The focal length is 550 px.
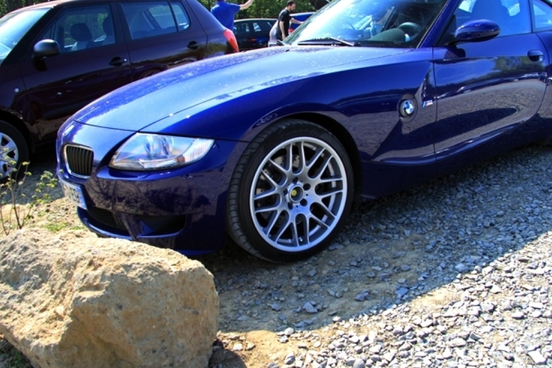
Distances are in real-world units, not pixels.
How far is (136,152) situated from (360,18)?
2041mm

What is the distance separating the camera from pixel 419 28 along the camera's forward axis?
367 cm

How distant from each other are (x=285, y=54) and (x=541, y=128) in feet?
7.37

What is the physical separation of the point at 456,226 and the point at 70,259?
2.28m

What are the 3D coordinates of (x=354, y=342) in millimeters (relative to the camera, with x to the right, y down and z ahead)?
(338, 682, 2331)

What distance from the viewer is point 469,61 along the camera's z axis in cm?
368

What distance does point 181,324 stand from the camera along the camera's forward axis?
2.14 m

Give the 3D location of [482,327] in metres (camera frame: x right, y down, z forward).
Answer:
(0.90, 0.63, 2.36)

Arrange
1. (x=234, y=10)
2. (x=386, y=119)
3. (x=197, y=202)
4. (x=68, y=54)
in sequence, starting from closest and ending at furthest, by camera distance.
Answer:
(x=197, y=202), (x=386, y=119), (x=68, y=54), (x=234, y=10)

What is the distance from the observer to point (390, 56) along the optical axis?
3.43m

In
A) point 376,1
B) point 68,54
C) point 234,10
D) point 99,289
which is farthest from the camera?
point 234,10

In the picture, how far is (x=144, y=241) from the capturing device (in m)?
2.83

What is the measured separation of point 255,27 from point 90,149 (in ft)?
51.0

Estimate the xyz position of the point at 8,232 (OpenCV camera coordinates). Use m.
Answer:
(-1.78, 0.32, 3.75)

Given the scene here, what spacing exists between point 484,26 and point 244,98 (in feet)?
5.91

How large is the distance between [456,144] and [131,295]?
2476 mm

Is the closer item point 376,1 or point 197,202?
point 197,202

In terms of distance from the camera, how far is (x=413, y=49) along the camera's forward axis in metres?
3.54

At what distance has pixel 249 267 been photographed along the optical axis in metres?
3.15

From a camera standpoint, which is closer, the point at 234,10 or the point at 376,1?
the point at 376,1

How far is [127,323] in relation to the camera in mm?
2053

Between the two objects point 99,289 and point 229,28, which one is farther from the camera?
point 229,28

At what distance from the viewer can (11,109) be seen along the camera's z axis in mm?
5296
